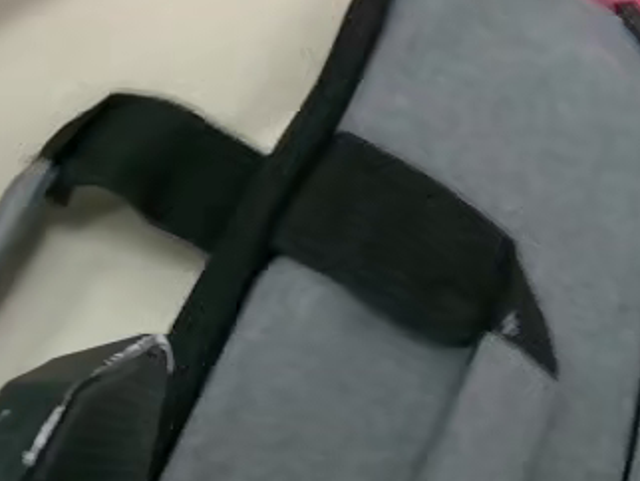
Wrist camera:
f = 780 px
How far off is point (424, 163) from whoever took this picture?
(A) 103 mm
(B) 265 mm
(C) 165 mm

(C) 165 mm

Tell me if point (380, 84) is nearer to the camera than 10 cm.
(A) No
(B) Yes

(A) No

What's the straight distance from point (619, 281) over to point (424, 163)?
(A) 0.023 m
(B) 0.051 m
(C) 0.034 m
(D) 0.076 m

(B) 0.051 m

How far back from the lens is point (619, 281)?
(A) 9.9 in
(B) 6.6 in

(B) 6.6 in

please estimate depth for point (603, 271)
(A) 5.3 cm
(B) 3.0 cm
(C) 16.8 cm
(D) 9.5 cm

(C) 16.8 cm

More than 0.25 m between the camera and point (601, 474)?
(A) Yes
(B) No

(B) No

